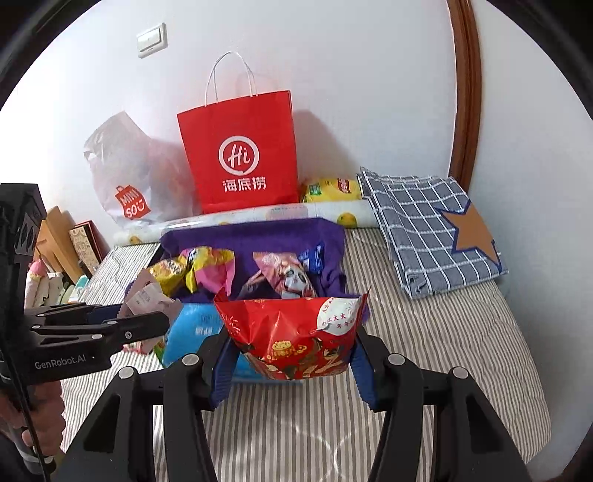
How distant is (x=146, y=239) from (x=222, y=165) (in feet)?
0.82

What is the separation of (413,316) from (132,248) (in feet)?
2.02

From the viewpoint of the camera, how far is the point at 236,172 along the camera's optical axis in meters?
0.43

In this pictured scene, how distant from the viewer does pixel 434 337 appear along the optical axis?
26.0cm

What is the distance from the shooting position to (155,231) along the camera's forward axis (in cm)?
45.3

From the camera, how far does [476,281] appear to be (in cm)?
30.1

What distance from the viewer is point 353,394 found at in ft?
0.72

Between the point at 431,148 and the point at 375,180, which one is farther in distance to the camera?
the point at 431,148

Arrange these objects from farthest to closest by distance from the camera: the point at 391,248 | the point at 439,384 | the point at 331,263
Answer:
the point at 391,248, the point at 331,263, the point at 439,384

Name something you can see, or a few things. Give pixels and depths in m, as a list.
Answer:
- red snack bag [297, 334]: 0.079 m
- white plastic bag [122, 174]: 0.369 m
- red paper bag [241, 156]: 0.411 m
- checked blue cloth [434, 230]: 0.379 m

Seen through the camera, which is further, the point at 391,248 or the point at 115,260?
the point at 115,260

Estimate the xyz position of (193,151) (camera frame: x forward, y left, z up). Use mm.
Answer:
(400, 203, 218)

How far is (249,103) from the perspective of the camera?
13.28 inches

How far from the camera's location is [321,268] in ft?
1.11

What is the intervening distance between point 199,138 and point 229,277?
284 millimetres

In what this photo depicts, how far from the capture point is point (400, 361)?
0.242ft

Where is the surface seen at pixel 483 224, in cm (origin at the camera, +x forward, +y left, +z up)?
(36.1, -41.0, 7.2)

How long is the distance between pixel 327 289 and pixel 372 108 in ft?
1.45
